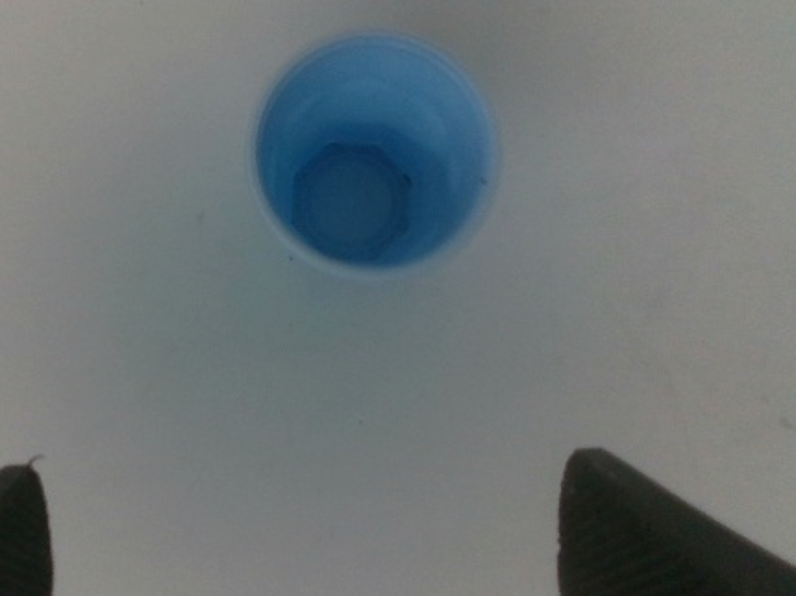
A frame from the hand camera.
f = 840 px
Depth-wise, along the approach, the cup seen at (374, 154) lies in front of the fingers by two hundred ten millimetres.
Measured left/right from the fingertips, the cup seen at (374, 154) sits thirty-two millimetres to the right.
